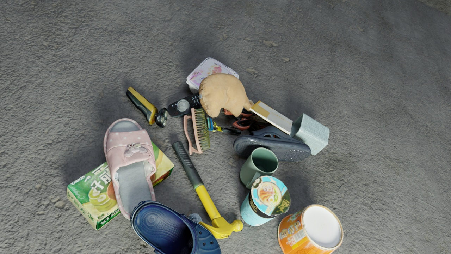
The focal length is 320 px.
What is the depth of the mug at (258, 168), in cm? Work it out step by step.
Edges: (239, 178), (275, 155)
Physical size ≈ 12.0 cm
Size in pixels = √((275 − 239)² + (178 − 155)²) = 43 px
Distance from the camera = focal length × physical size ÷ size in pixels = 320 × 12.0 ÷ 43 = 89.3 cm
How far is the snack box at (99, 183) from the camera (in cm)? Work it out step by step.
Edges: (77, 210), (159, 148)
Physical size ≈ 25.5 cm
Size in pixels = √((159 − 77)² + (210 − 148)²) = 103 px
Distance from the camera = focal length × physical size ÷ size in pixels = 320 × 25.5 ÷ 103 = 79.2 cm
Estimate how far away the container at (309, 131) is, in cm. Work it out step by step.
Edges: (294, 121), (325, 147)
Physical size ≈ 13.6 cm
Size in pixels = √((325 − 294)² + (147 − 121)²) = 40 px
Distance from the camera = focal length × physical size ÷ size in pixels = 320 × 13.6 ÷ 40 = 108.8 cm
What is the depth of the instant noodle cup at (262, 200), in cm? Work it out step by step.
Edges: (241, 204), (290, 204)
Physical size ≈ 13.0 cm
Size in pixels = 290 − 241 = 49 px
Distance from the camera = focal length × physical size ÷ size in pixels = 320 × 13.0 ÷ 49 = 84.9 cm
